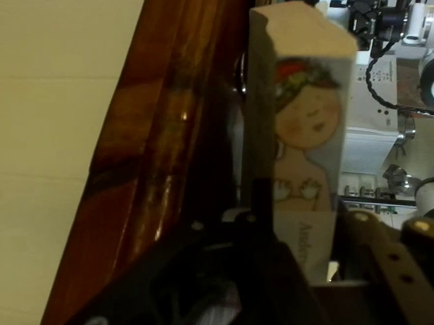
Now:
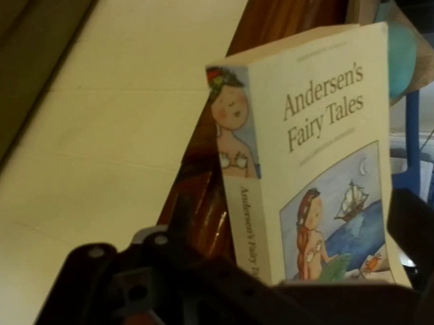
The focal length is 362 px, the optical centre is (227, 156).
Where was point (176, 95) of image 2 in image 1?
[49, 84]
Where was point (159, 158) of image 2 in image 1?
[32, 165]
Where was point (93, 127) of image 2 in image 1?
out of view
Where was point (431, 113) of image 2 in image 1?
hidden
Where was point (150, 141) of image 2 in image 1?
[16, 144]
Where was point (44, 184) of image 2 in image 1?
out of view
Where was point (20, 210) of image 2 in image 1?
out of view
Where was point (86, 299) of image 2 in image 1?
on the gripper
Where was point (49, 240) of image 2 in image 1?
out of view
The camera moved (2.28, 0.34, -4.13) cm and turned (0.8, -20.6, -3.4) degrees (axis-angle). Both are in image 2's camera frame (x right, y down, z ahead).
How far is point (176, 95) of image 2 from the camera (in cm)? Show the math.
Same point in image 1: (49, 84)
Lens distortion: small
Without the rotation = (49, 84) rotated by (-0.8, 20.6, 3.4) degrees = (196, 90)
Shift in x = 196 - 176 = 20 px
Pixels from centre = 196 - 227 = -31 px
Depth = (focal length × move right - pixels from centre × move ahead) / shift = (362 × 2.28 - (-31) × (-4.13)) / 20 = (825.36 - 128.03) / 20 = 697.33 / 20 = 34.9 cm
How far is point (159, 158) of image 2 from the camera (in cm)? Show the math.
Same point in image 1: (32, 165)
Lens distortion: small
Without the rotation = (32, 165) rotated by (-0.8, 20.6, 3.4) degrees = (178, 162)
Shift in x = 178 - 159 = 19 px
Pixels from centre = 178 - 227 = -49 px
Depth = (focal length × move right - pixels from centre × move ahead) / shift = (362 × 2.28 - (-49) × (-4.13)) / 19 = (825.36 - 202.37) / 19 = 622.99 / 19 = 32.8 cm
